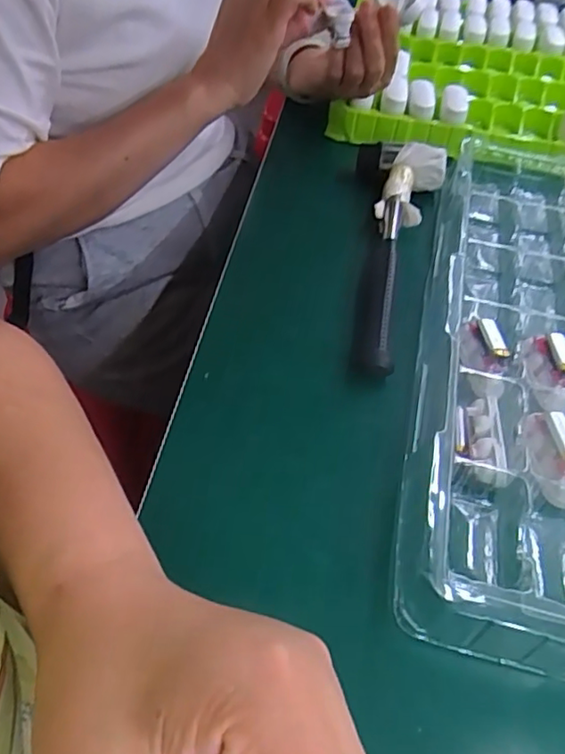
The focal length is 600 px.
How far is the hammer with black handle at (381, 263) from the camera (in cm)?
47.9
